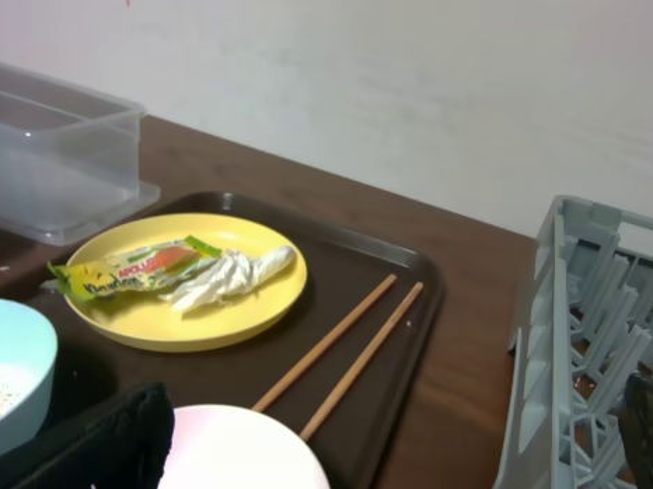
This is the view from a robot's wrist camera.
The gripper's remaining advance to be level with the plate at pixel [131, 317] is 21.1 centimetres.
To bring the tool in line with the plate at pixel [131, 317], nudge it left.
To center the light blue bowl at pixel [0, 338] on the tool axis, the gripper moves 24.4 centimetres left and 9.7 centimetres down.
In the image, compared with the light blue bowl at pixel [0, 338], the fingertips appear lower.
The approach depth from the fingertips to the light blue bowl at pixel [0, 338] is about 16.1 centimetres.
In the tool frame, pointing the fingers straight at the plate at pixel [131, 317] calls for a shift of 19.1 centimetres left and 11.3 centimetres down.
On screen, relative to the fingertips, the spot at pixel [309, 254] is higher.
